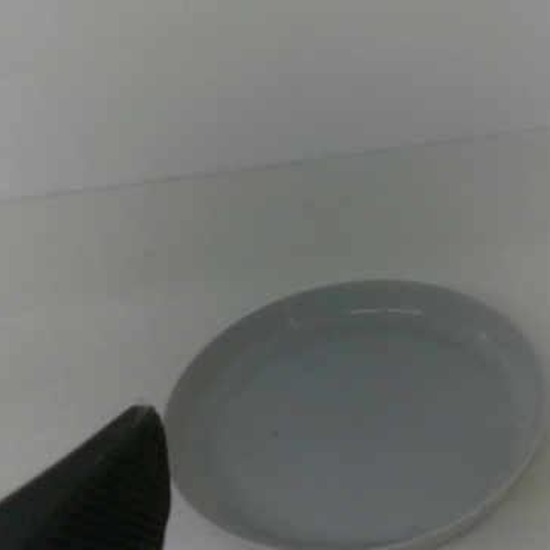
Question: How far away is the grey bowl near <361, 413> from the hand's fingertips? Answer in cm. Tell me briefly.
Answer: Estimated at 22.6 cm.

